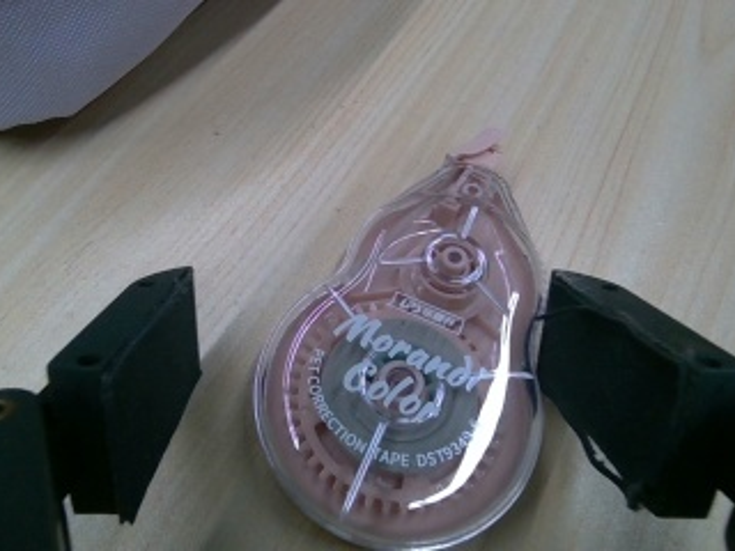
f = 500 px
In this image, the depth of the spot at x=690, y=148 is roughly 14.6 cm.
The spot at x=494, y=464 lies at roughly 9.3 cm from the camera.
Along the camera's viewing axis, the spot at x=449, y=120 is 14.4 cm out.
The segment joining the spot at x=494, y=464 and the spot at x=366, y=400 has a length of 3.0 cm.
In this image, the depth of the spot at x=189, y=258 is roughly 11.6 cm.
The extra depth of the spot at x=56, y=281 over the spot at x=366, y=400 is 2.8 cm.
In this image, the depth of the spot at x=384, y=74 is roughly 15.1 cm.
